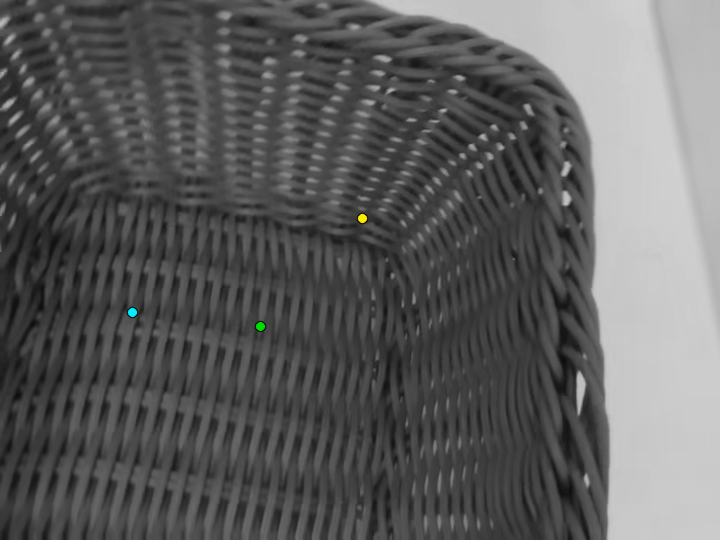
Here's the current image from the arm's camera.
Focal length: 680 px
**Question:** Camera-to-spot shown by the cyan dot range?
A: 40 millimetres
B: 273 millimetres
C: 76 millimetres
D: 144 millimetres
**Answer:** B

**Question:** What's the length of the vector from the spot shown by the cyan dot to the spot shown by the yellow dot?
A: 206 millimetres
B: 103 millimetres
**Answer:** B

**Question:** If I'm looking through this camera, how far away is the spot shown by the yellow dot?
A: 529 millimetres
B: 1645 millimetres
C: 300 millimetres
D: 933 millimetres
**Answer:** C

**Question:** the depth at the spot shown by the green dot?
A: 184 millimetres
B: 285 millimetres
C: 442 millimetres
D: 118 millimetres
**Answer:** B

